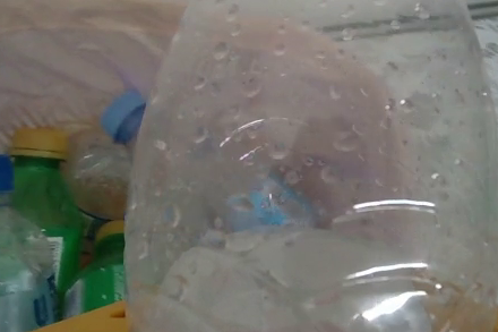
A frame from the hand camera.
- jaw tips to the bin at (9, 75) forward along the tool axis (millimetres): 162
- L/R of the bin at (9, 75) w.r.t. gripper: left
- tool-frame up/down offset to the bin at (9, 75) (millimetres): up 2
